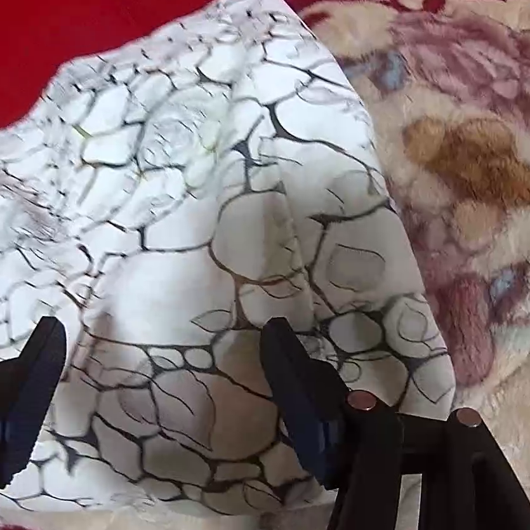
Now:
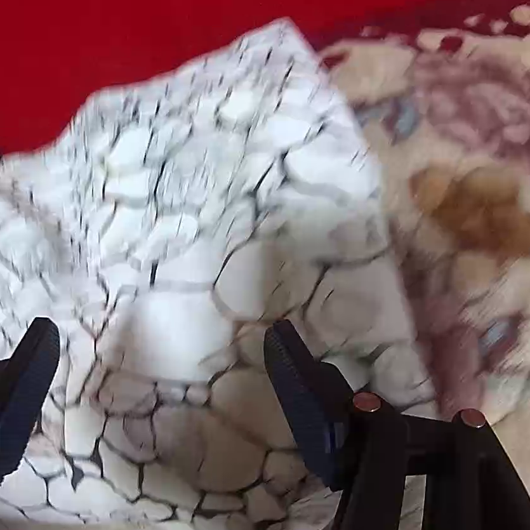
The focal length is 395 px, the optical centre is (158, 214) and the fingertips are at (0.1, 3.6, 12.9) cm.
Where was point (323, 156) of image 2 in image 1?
[317, 106]
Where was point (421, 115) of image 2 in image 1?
[409, 70]
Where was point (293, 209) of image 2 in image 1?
[288, 161]
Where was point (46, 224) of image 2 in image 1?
[22, 196]
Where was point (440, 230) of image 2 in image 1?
[437, 182]
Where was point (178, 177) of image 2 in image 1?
[160, 136]
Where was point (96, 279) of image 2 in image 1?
[78, 246]
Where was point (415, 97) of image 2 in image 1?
[401, 53]
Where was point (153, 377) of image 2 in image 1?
[147, 343]
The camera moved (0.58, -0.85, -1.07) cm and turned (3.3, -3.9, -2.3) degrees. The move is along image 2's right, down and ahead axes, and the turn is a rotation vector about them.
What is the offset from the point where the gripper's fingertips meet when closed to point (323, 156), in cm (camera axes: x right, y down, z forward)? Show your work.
In image 1: (317, 106)
Lens distortion: noticeable, but triangulation still works here
With the camera's turn undone = (317, 106) rotated by (-3.3, 3.9, 2.3) degrees = (351, 134)
Parallax in x = 351 - 323 = 28 px
Pixels from centre = 351 - 158 = 193 px
Depth = (focal length · move right - pixels from centre · move ahead) / parallax = (395 · 0.58 - 193 · (-1.07)) / 28 = (229.1 - (-206.51)) / 28 = 435.61 / 28 = 15.6 cm
Right of the camera ≈ 7.0 cm
Down from the camera ≈ -2.5 cm
Offset = (right, down, depth) - fingertips = (7.0, -2.5, 15.6) - (0.1, 3.6, 12.9) = (6.9, -6.1, 2.7) cm
Between the fingers? no
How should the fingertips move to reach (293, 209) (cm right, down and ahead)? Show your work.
In image 1: (288, 161)
Lens distortion: small
With the camera's turn undone = (288, 161) rotated by (-3.3, 3.9, 2.3) degrees = (319, 189)
Parallax in x = 319 - 293 = 26 px
Pixels from centre = 319 - 158 = 161 px
Depth = (focal length · move right - pixels from centre · move ahead) / parallax = (395 · 0.58 - 161 · (-1.07)) / 26 = (229.1 - (-172.27)) / 26 = 401.37 / 26 = 15.4 cm
Right of the camera ≈ 5.5 cm
Down from the camera ≈ -0.2 cm
Offset = (right, down, depth) - fingertips = (5.5, -0.2, 15.4) - (0.1, 3.6, 12.9) = (5.4, -3.8, 2.5) cm
Between the fingers? no
